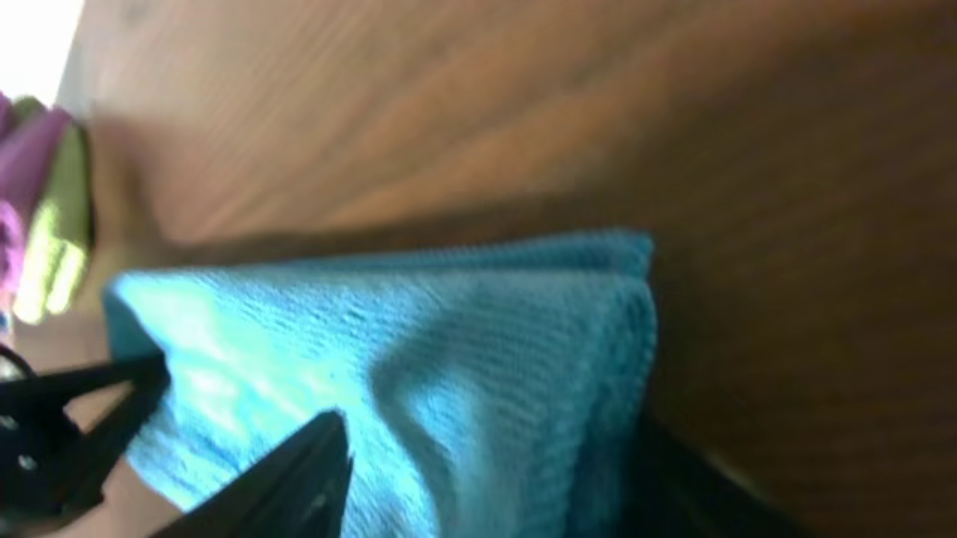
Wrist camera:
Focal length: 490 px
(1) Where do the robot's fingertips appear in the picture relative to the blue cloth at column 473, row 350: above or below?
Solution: below
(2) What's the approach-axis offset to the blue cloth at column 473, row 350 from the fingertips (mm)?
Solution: 10
